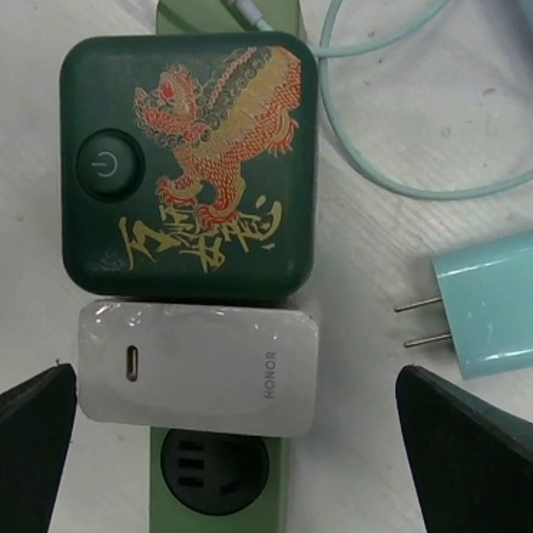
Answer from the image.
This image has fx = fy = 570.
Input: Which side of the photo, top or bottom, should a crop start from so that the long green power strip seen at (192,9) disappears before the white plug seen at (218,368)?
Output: top
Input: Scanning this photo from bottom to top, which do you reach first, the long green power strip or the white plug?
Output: the white plug
